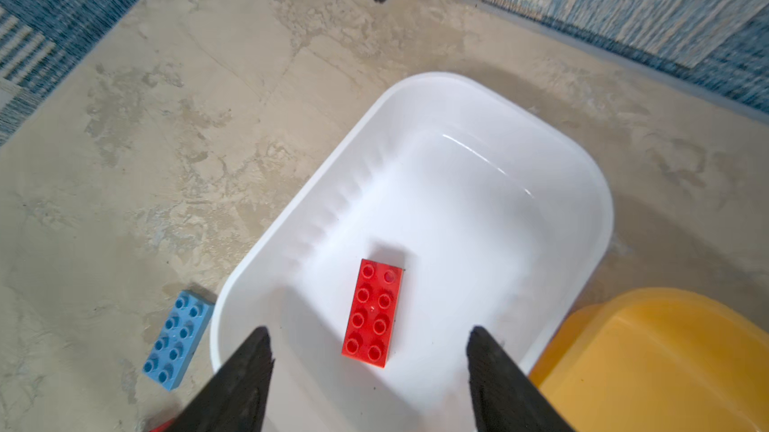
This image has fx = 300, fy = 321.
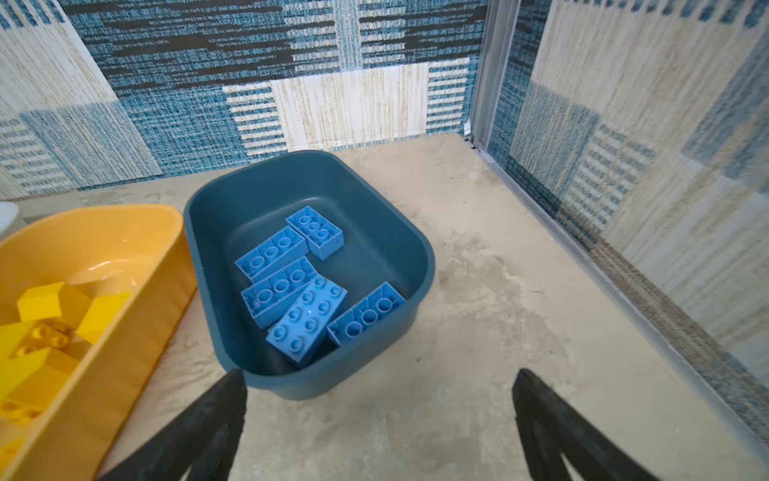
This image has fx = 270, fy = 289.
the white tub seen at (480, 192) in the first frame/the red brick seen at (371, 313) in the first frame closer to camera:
The red brick.
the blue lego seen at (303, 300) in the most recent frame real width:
3.1cm.
